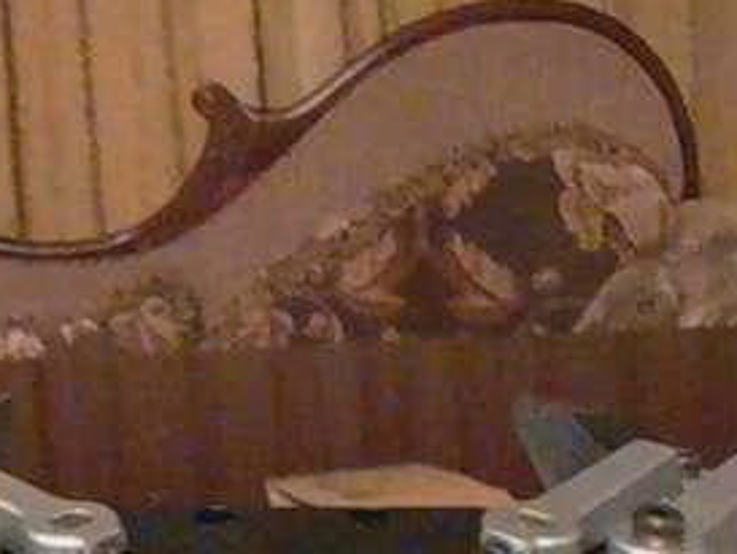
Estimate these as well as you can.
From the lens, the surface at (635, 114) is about 182 centimetres away.
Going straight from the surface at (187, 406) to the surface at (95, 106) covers 188 centimetres.
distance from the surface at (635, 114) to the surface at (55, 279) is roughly 101 centimetres
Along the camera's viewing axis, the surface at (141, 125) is 233 centimetres out.
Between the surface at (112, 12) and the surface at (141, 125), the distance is 26 centimetres.
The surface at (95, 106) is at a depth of 231 centimetres.
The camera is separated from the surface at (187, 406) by 55 centimetres.
